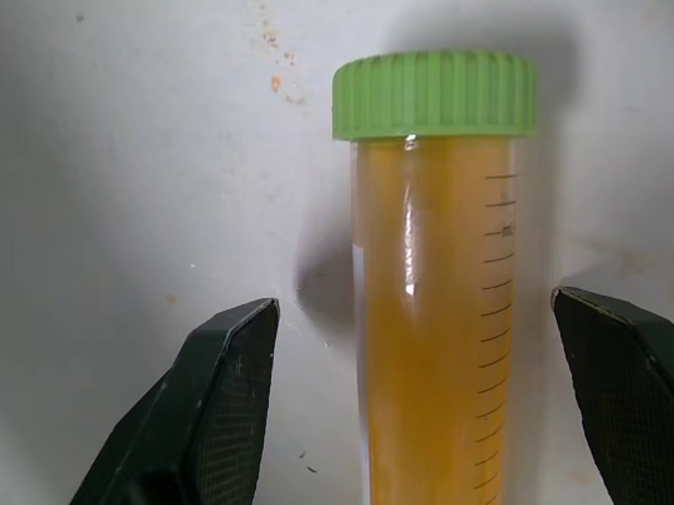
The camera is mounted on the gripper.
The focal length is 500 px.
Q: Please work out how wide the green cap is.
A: 1.1 centimetres
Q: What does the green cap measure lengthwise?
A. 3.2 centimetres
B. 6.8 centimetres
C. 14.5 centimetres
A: A. 3.2 centimetres
